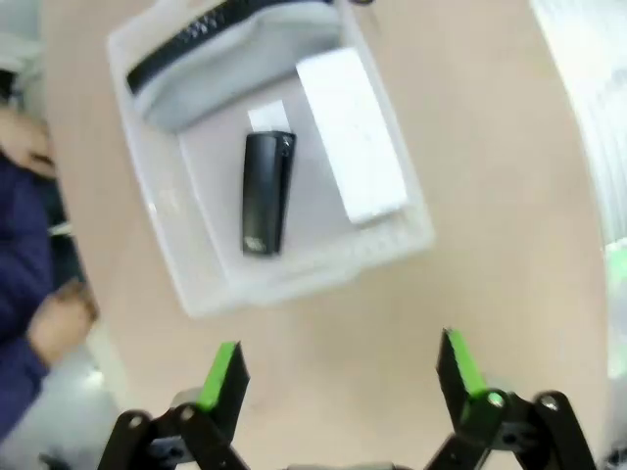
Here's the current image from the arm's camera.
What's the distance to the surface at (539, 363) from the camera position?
0.324 metres
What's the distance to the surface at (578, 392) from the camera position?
0.319 metres
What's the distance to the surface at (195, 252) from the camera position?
0.320 metres
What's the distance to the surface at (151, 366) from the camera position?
0.396 metres
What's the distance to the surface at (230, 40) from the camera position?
0.232 metres
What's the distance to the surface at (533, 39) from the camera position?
0.275 metres
